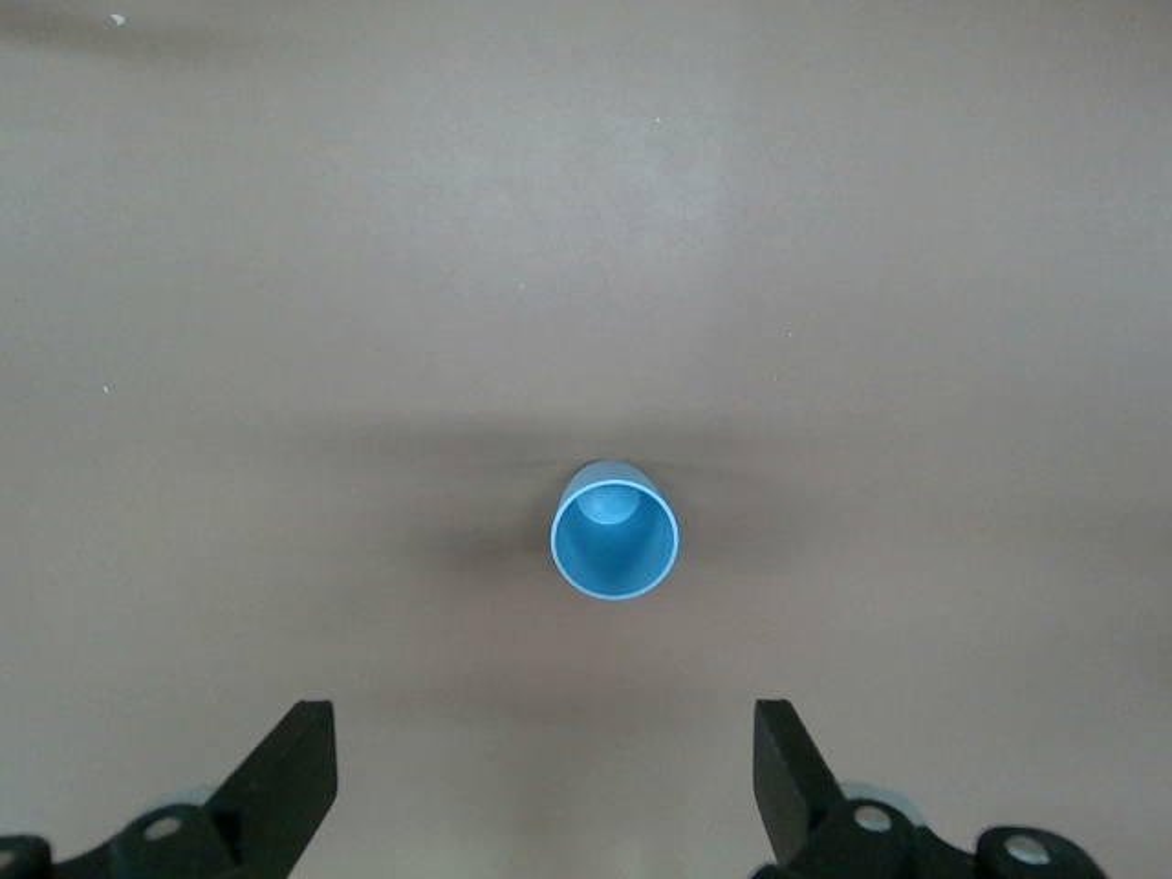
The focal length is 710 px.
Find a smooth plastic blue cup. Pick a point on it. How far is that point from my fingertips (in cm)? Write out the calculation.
Where the fingertips would meet: pixel (547, 715), depth ≈ 16.4 cm
Smooth plastic blue cup: pixel (616, 531), depth ≈ 53.6 cm
Ahead = object depth - fingertip depth = 53.6 - 16.4 = 37.2 cm
Right of the fingertips ≈ 2.9 cm
Down from the fingertips ≈ 0.1 cm
Total distance = √(ahead² + right² + down²) = √(37.2² + 2.9² + 0.1²) = 37.3 cm
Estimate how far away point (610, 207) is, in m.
0.488
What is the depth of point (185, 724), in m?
0.574
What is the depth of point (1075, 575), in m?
0.565
